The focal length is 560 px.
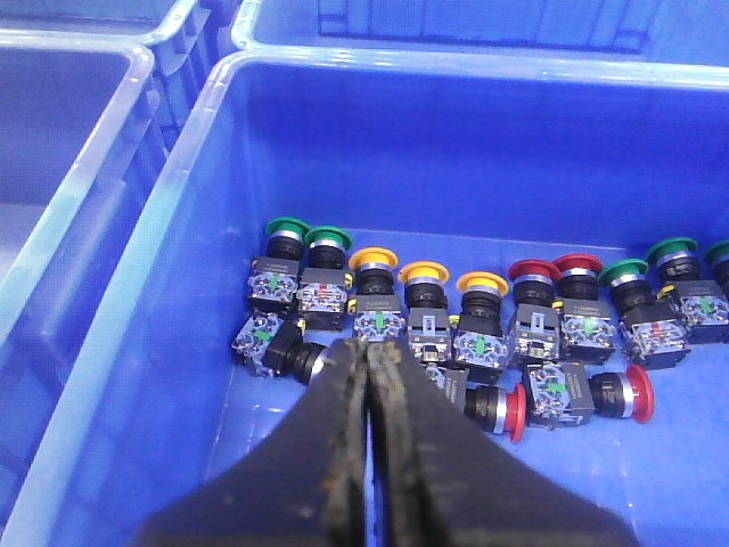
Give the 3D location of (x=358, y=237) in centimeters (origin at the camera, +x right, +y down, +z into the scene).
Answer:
(-0.6, -0.9, 47.2)

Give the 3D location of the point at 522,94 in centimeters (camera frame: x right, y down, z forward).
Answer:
(10.2, -10.0, 36.6)

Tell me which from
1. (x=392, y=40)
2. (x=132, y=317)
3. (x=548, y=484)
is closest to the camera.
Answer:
(x=548, y=484)

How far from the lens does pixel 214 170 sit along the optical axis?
333 mm

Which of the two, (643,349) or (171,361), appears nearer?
(171,361)

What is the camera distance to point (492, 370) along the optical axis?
0.38 m

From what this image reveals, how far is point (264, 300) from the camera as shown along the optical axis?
0.40 m

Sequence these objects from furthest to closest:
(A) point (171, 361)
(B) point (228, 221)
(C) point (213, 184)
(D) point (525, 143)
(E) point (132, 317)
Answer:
1. (D) point (525, 143)
2. (B) point (228, 221)
3. (C) point (213, 184)
4. (A) point (171, 361)
5. (E) point (132, 317)

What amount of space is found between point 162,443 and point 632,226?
0.38 meters

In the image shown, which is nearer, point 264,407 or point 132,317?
point 132,317

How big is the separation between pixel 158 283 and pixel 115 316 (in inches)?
1.18

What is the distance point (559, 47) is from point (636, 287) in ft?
1.26

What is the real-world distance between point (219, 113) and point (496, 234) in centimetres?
24.7

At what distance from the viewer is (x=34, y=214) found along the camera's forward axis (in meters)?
0.47

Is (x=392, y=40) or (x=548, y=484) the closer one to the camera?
(x=548, y=484)

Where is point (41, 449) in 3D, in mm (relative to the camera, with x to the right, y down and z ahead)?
(-115, 72, 200)

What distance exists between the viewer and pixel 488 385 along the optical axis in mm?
371

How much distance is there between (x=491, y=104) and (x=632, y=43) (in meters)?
0.41

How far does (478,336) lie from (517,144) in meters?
0.14

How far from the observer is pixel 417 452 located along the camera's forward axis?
0.07 meters

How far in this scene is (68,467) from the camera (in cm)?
20.0

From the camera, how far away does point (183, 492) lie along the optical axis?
313 mm

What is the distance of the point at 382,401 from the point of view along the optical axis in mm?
95
